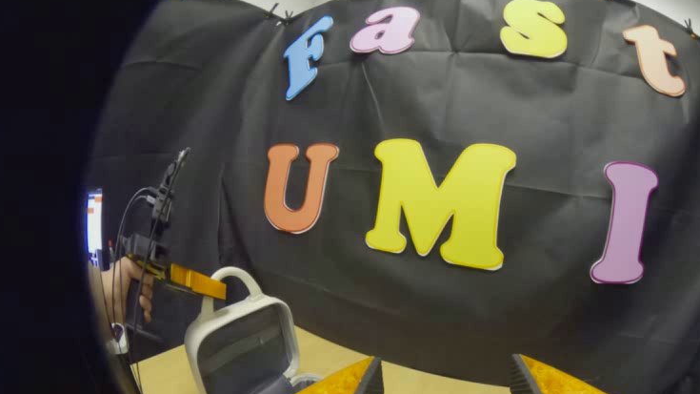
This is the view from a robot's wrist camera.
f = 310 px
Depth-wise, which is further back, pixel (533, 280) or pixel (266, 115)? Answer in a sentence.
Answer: Ranking pixel (533, 280) and pixel (266, 115) by depth, the farther comes out as pixel (266, 115).
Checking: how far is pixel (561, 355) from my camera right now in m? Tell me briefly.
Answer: The camera is separated from pixel (561, 355) by 0.492 metres.
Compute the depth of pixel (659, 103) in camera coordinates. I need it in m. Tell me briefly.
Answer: The camera sees pixel (659, 103) at a depth of 0.420 metres.
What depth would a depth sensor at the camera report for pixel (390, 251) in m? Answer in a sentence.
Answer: The distance from the camera to pixel (390, 251) comes out to 0.715 metres.
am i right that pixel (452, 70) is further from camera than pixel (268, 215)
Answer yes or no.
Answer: No
